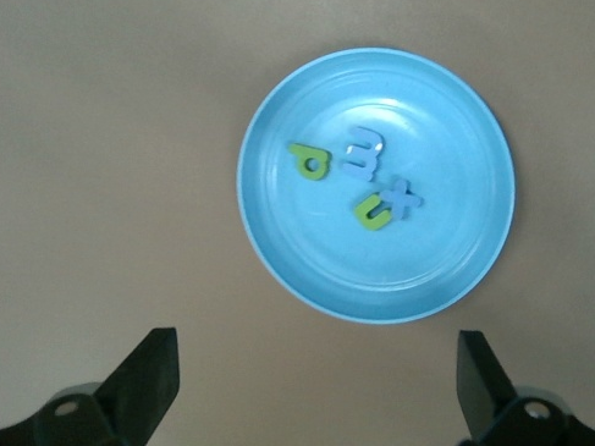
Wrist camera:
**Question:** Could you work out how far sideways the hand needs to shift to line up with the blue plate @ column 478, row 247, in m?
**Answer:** Roughly 0.103 m to the right for the blue plate @ column 478, row 247.

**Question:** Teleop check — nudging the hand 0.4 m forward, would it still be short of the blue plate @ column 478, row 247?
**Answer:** no

